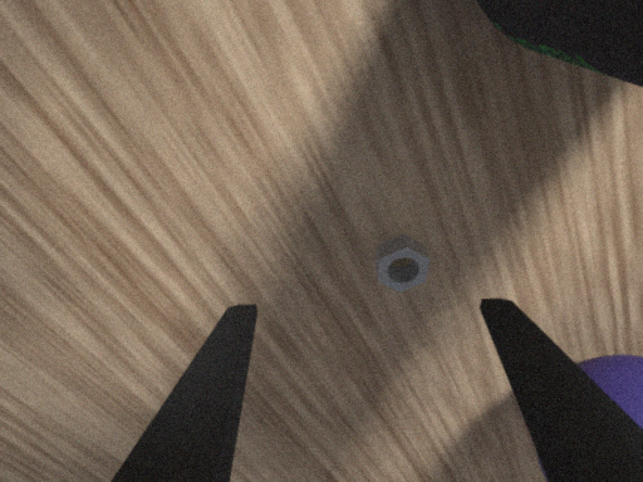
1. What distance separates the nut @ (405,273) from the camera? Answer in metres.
~0.139 m.
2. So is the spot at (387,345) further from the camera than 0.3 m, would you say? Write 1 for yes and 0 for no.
0
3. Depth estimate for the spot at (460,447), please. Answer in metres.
~0.202 m.
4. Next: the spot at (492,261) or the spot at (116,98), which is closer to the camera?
The spot at (116,98).
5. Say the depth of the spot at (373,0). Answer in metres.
~0.098 m.
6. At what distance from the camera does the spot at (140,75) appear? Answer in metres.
~0.108 m.
